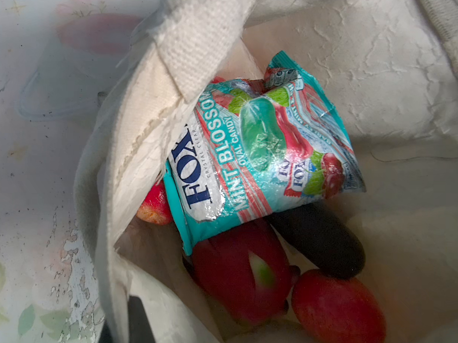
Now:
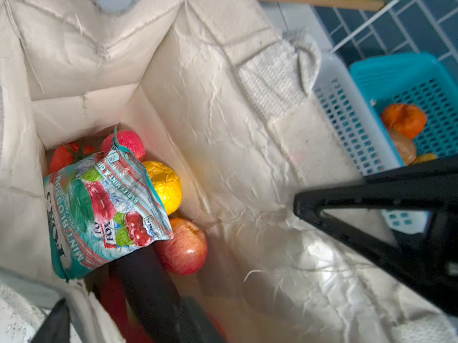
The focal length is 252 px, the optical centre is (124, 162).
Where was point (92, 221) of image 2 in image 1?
moved
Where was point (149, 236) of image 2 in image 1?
moved
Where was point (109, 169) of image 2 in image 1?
moved
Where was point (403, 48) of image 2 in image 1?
out of view
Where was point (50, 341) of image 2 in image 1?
on the gripper
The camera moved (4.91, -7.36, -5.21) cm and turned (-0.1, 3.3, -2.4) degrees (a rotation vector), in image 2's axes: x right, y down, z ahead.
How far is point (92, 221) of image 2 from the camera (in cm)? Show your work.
Match in image 1: it moved, so can't triangulate
Depth by eye ≈ 21.5 cm
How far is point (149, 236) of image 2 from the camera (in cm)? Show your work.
Match in image 1: it moved, so can't triangulate
Depth by eye ≈ 21.1 cm
